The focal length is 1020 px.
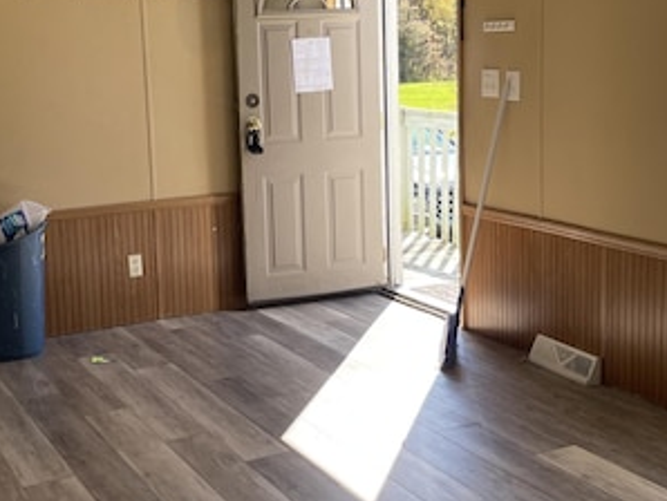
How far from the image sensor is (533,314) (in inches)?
189

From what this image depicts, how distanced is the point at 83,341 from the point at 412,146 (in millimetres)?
3032

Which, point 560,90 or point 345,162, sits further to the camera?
point 345,162

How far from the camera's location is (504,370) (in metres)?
4.59

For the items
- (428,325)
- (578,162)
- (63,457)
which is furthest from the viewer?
(428,325)

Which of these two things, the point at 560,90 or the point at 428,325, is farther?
the point at 428,325

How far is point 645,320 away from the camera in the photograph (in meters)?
4.16

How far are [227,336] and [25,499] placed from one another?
1920mm

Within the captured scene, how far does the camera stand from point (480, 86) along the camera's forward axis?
498cm

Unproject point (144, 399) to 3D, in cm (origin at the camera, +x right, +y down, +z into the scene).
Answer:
(-80, 63, 435)

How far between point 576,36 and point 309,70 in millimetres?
1703

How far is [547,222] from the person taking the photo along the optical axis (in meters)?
4.65

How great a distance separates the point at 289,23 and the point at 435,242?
233 centimetres

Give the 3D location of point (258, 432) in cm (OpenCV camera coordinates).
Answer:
(-29, 69, 394)

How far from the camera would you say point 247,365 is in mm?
4759

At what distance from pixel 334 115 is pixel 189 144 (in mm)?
824

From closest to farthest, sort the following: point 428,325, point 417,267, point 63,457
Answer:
point 63,457
point 428,325
point 417,267

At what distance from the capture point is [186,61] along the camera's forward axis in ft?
17.9

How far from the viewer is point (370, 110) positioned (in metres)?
5.77

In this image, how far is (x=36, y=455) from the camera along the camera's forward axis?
12.4ft

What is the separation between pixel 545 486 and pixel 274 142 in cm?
276

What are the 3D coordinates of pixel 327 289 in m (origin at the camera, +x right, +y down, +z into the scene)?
(-0.03, 0.22, 5.85)
